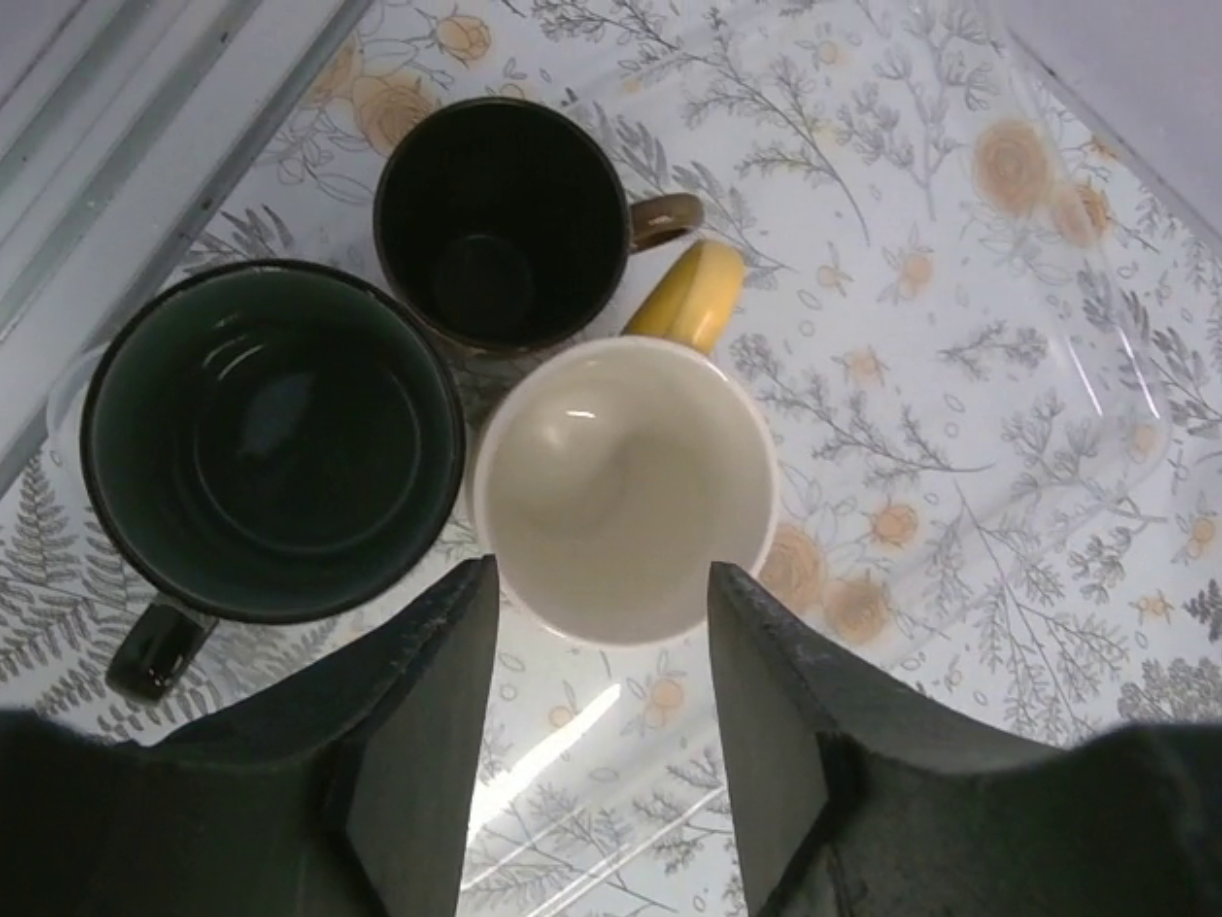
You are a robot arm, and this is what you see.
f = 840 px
Query: If the dark green mug at x=272, y=426 were picked up and set down at the yellow mug at x=622, y=480, which way would it have moved across the image: left or right?
Result: Right.
Query: From this view, does the handle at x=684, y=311 appear narrower than 2in? Return a boolean.
Result: True
Query: vertically in the picture, does the dark green mug at x=272, y=426 go down or up to reach the black mug at x=508, y=224?
Result: Up.
Query: Relative to the photo, should the handle be pushed down or up so it arrives at the yellow mug at x=622, y=480?
Result: Down.
Query: Which way, left or right, should the black mug at x=508, y=224 be dragged across the image to reach the dark green mug at x=272, y=426?
Result: Left.
